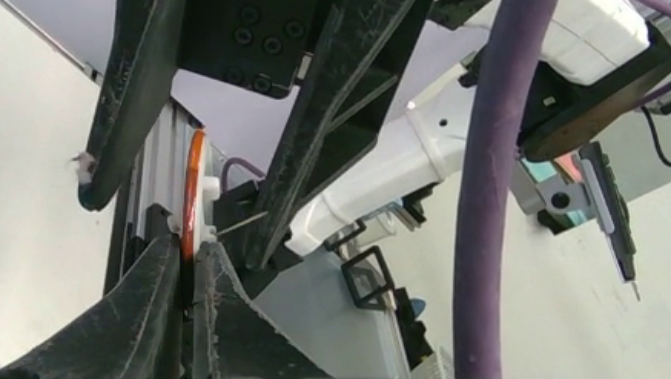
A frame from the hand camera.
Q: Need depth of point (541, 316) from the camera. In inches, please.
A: About 103.7 inches
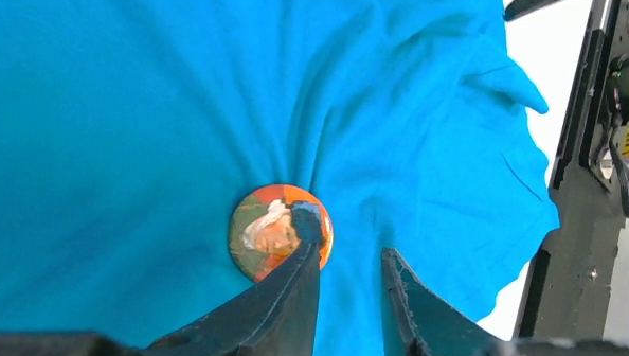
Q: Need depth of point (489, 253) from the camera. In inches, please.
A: About 12.0 inches
